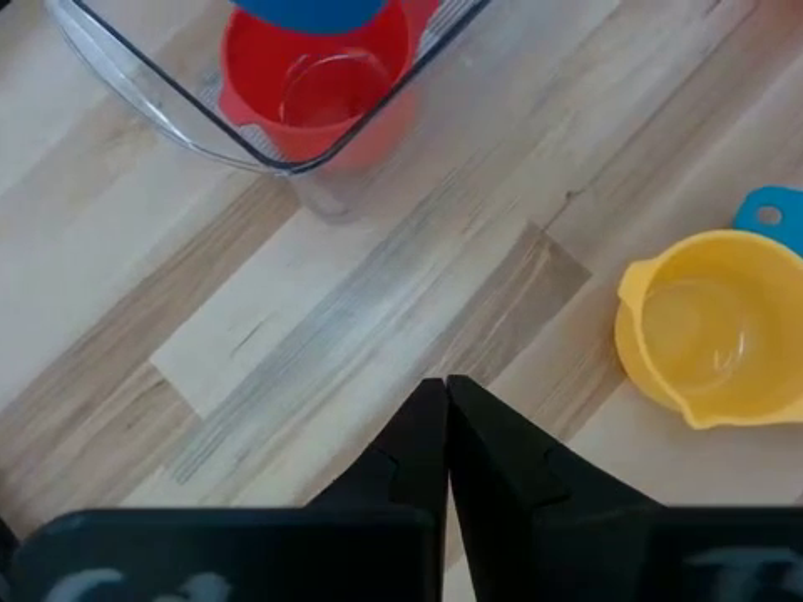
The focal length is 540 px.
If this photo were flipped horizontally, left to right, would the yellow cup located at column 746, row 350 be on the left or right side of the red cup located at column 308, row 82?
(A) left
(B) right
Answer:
(A)
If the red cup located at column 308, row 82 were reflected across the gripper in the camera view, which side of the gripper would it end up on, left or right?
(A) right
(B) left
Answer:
(A)
